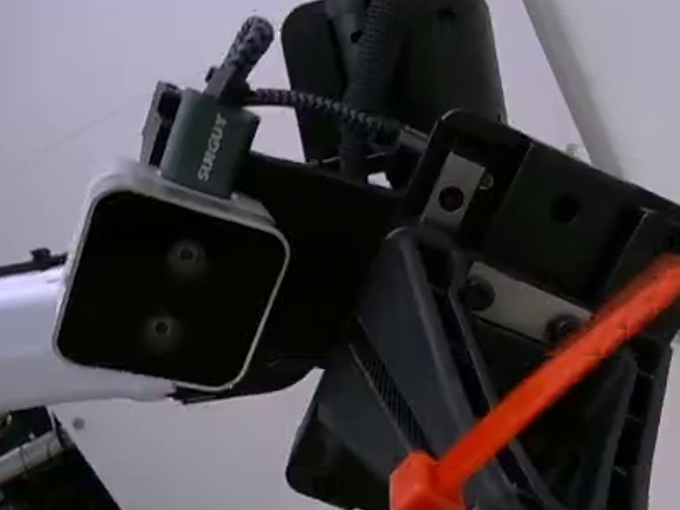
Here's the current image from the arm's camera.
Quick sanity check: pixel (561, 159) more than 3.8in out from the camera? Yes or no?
Yes

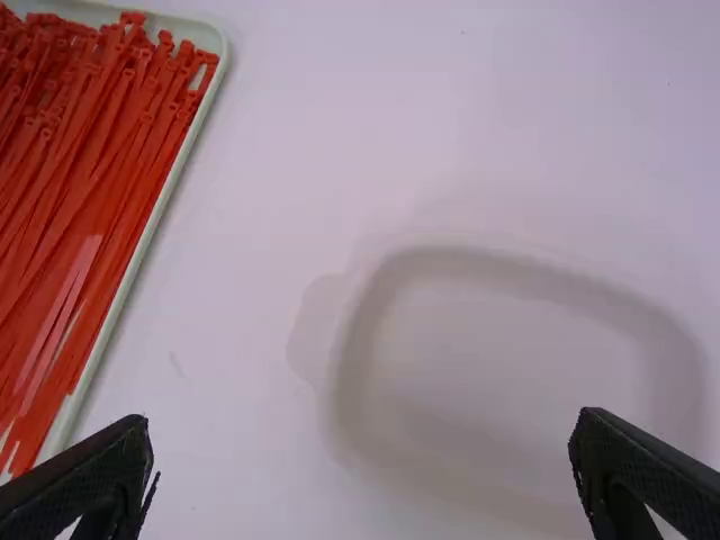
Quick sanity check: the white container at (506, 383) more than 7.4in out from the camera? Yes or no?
Yes

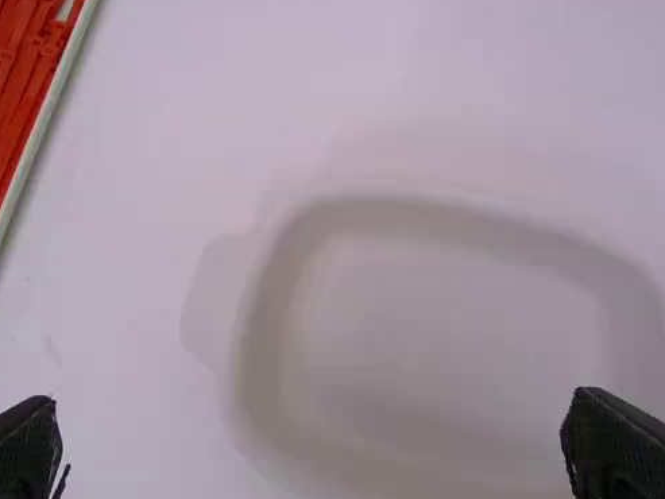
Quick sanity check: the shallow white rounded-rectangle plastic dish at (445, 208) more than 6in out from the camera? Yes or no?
Yes

